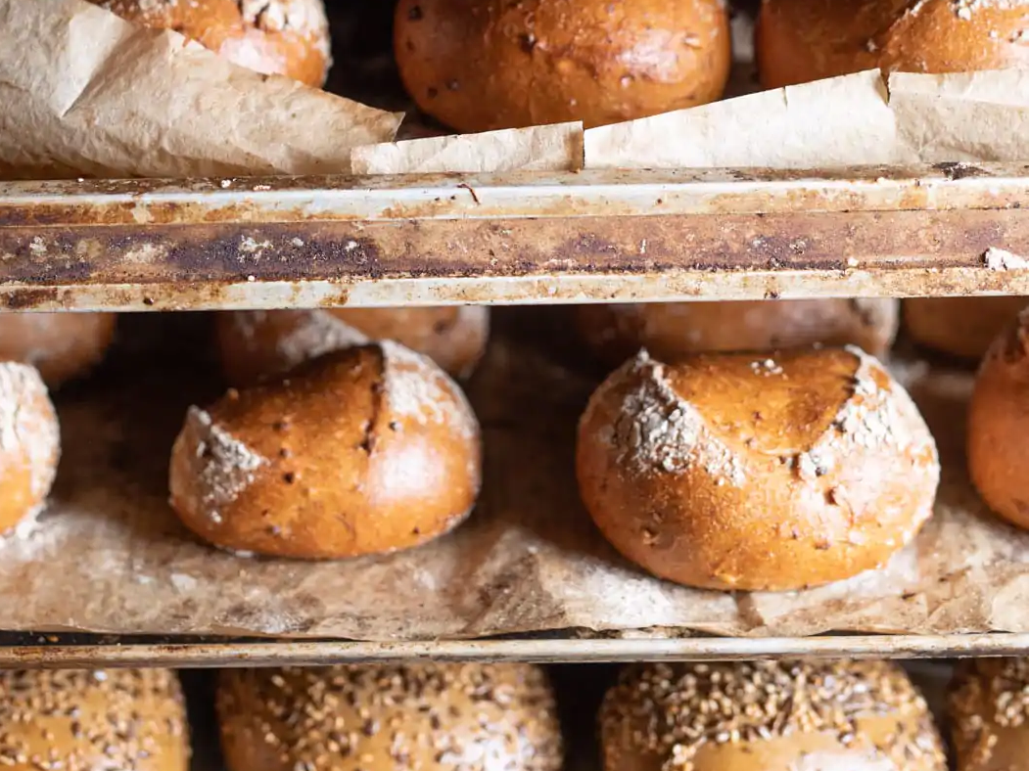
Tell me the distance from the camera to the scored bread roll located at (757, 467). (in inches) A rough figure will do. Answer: 31 inches
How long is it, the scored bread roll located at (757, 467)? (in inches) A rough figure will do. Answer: 4 inches
